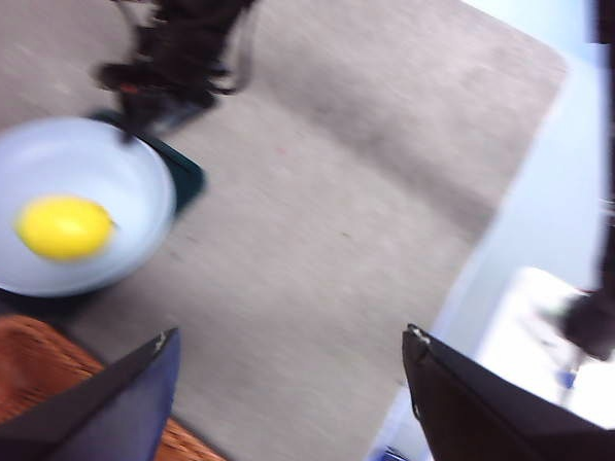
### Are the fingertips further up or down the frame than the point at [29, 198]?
Down

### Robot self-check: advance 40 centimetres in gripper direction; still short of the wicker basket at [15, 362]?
Nope

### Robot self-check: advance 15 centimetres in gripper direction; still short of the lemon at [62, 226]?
Yep

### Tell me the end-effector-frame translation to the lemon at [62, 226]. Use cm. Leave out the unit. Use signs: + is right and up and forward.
(-21, -6, 28)

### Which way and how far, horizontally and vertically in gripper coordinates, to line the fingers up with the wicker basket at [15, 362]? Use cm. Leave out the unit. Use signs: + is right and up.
(-22, -15)

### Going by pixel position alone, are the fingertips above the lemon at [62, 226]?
Nope

